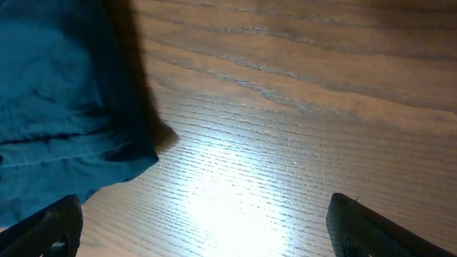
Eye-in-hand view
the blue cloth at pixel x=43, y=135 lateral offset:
Left 126 millimetres.
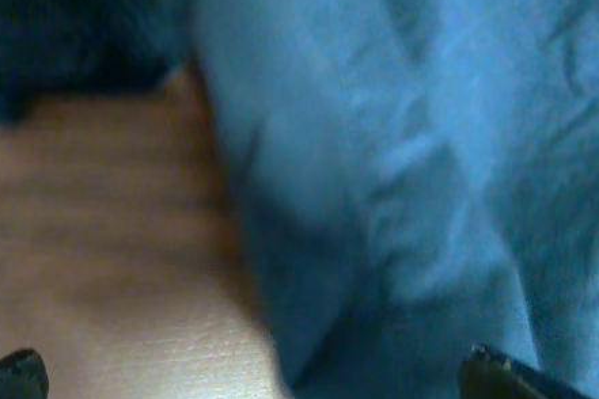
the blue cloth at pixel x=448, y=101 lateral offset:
Right 80 millimetres.
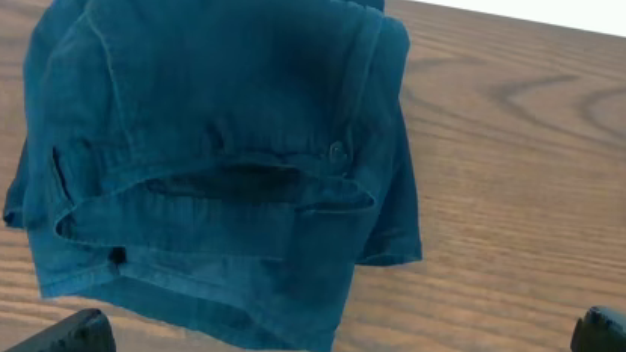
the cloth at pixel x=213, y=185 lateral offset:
Left 95 millimetres.
